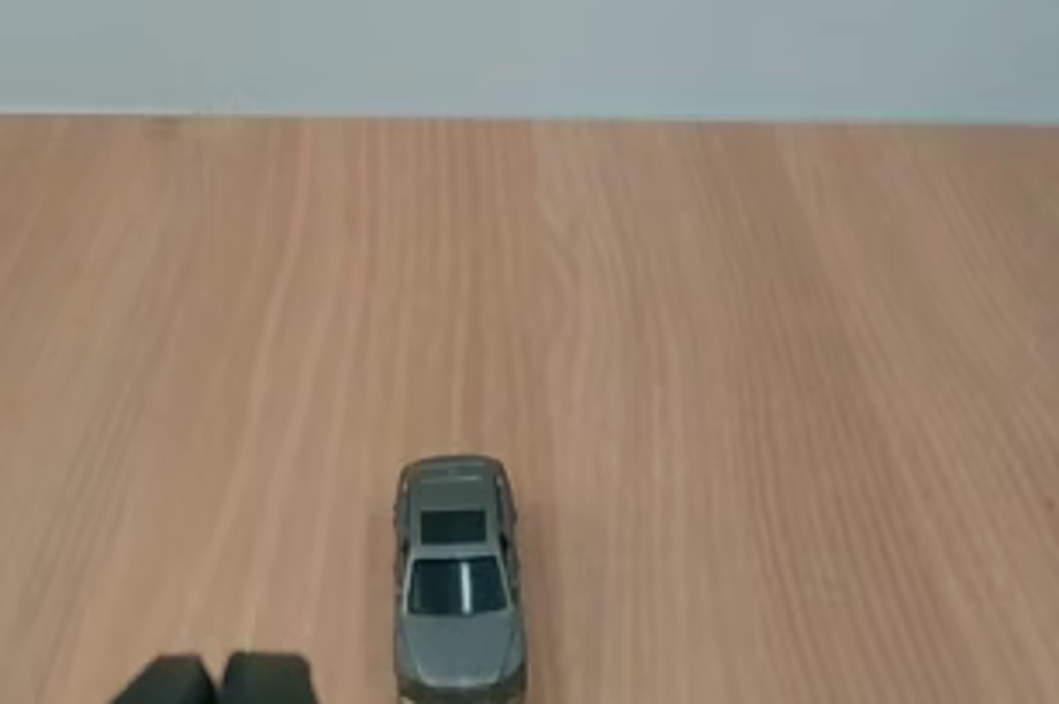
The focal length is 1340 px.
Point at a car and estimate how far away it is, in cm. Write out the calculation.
Pixel: (460, 622)
Edges: (398, 588), (519, 588)
Size in the image = 519 − 398 = 121 px
Actual size ≈ 2.4 cm
Distance from the camera = focal length × actual size / size in the image = 1340 × 2.4 / 121 = 26.6 cm
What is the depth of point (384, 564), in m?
0.303
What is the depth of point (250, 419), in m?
0.345
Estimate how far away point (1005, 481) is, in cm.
32.0
